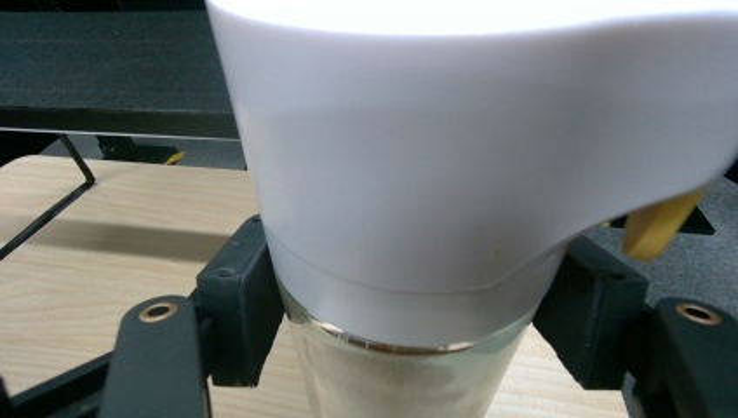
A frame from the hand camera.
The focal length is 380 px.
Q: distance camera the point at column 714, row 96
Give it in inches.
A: 1.7 inches
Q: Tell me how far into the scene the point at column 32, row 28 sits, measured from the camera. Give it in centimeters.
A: 31.4 centimeters
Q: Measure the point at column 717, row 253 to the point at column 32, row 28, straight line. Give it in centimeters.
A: 157.0 centimeters
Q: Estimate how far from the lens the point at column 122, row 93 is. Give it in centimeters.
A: 19.8 centimeters
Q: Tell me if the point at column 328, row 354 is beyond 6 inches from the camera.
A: no
